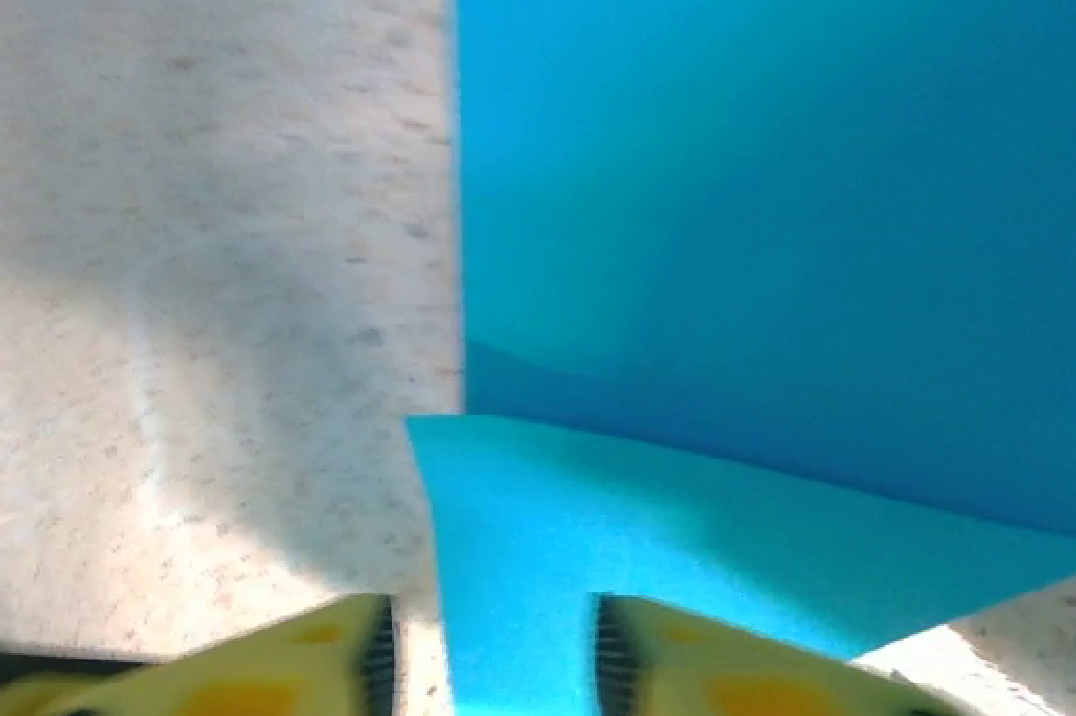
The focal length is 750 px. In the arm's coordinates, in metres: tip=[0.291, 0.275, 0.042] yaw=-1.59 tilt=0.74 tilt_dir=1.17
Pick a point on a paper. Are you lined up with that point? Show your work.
Paper: pixel (550, 517)
Spot straight below the gripper: (641, 533)
Offset right in the image ≈ -0.018 m
Offset up in the image ≈ -0.002 m
Image right, in the arm's axes = (cos(yaw), sin(yaw)) = (cos(-1.59), sin(-1.59)) = (-0.019, -1.000)
Image up, in the arm's axes = (-sin(yaw), cos(yaw)) = (1.000, -0.019)
Move = offset right · image right + offset up · image up = -0.018 · (-0.019, -1.000) + (-0.002) · (1.000, -0.019) = (-0.002, 0.018) m
New position = tip + move = (0.291, 0.275) + (-0.002, 0.018) = (0.289, 0.293) m
Distance to move = √((-0.002)² + 0.018²) = 0.018 m
Lined up (within 0.02 m)? 0.018 < 0.02, so yes
